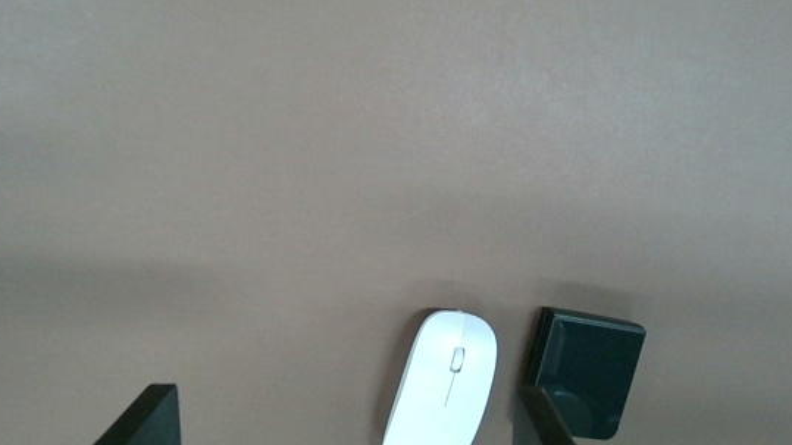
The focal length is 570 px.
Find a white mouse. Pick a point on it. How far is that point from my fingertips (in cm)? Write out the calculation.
Where the fingertips would meet: at (346, 419), depth ≈ 16.4 cm
White mouse: at (444, 388), depth ≈ 34.8 cm
Ahead = object depth − fingertip depth = 34.8 − 16.4 = 18.4 cm
Right of the fingertips ≈ 4.8 cm
Down from the fingertips ≈ 5.0 cm
Total distance = √(ahead² + right² + down²) = √(18.4² + 4.8² + 5.0²) = 19.7 cm
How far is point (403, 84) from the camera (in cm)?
34.1
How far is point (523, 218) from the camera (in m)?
0.367
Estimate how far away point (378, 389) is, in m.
0.367
